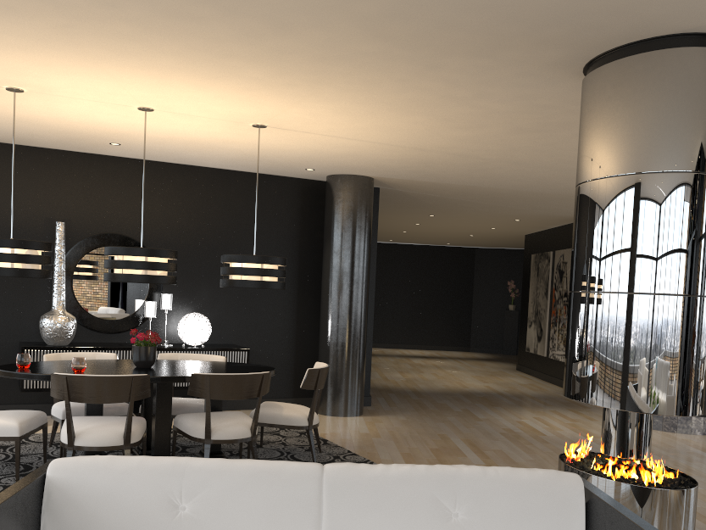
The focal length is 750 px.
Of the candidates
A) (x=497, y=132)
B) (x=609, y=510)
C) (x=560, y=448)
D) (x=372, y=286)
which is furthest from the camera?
(x=372, y=286)

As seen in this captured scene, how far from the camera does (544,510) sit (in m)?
2.61

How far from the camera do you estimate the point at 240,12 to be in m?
3.72

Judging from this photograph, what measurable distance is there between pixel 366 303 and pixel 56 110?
3.93 m

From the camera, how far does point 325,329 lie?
853 cm

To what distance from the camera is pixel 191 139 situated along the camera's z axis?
6.95 meters

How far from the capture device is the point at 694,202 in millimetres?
3622

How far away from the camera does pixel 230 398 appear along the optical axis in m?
5.32

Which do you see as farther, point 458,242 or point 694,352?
point 458,242

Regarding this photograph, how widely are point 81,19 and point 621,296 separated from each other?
3.07 meters

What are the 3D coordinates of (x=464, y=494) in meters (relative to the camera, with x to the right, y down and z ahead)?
(0.40, 0.82, 2.62)

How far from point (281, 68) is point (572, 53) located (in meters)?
1.68

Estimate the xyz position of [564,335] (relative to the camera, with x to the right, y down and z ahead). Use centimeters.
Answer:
(350, 116, 1225)

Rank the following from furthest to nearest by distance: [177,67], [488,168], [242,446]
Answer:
[488,168] → [242,446] → [177,67]

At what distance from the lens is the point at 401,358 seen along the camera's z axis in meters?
16.6

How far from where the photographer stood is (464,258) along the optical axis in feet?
64.2

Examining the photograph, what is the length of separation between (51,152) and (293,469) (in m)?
6.18

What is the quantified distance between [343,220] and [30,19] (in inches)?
189

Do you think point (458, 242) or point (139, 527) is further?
point (458, 242)

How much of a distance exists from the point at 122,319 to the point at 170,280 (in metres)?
2.61

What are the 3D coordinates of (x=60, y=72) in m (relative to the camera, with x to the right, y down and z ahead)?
(-1.87, -1.22, 4.95)

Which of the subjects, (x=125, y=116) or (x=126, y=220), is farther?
(x=126, y=220)

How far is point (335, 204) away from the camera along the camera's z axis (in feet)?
28.0
